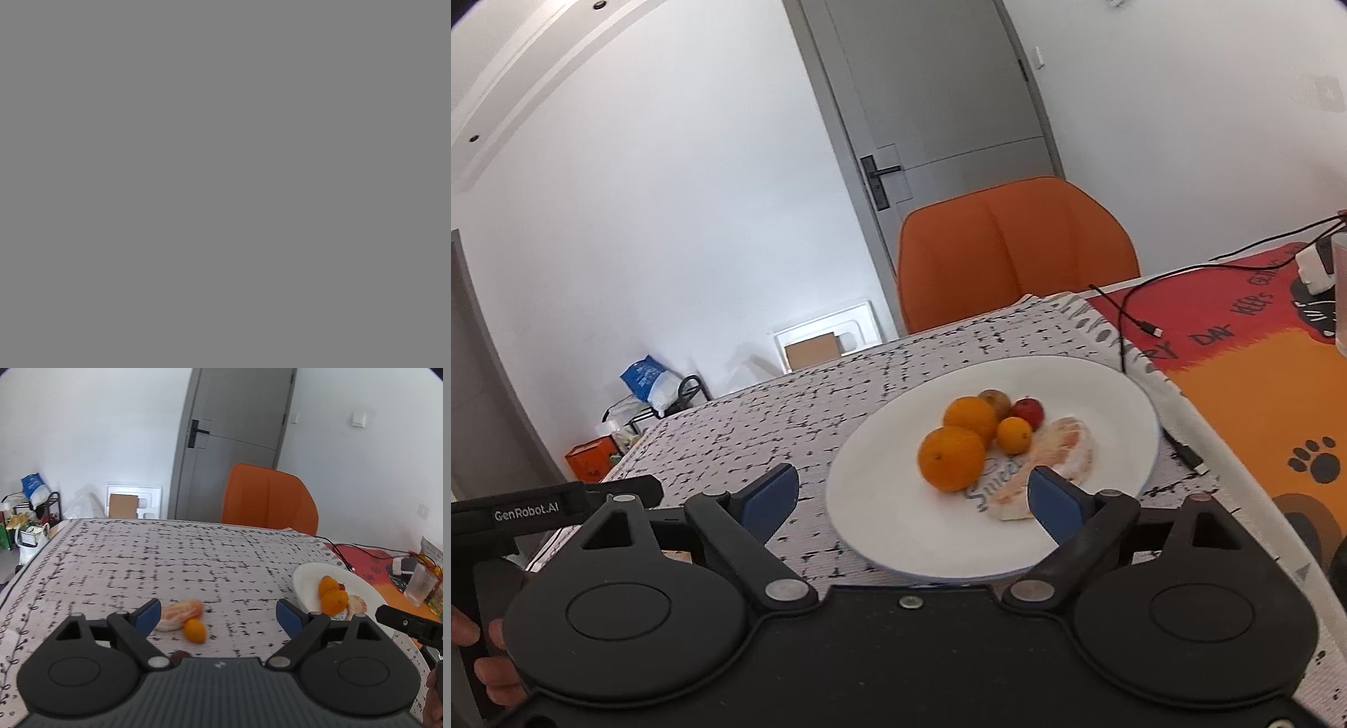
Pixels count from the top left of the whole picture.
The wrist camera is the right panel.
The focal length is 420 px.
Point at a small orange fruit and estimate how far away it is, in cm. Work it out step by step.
Location: (1014, 433)
Edge pixels: (1012, 455), (1016, 417)
Apparent span = sqrt((1016 - 1012)^2 + (455 - 417)^2) = 38 px
Physical span ≈ 2.5 cm
Depth = focal length * physical span / apparent span = 420 * 2.5 / 38 = 27.6 cm
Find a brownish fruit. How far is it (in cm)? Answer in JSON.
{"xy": [995, 400], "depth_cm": 29.4}
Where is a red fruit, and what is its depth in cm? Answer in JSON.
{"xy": [1029, 412], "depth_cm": 28.0}
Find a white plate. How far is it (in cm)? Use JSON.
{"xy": [1095, 386], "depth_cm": 26.7}
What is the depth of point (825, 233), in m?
1.660
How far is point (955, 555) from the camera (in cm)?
20.7
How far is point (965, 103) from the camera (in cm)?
144.5
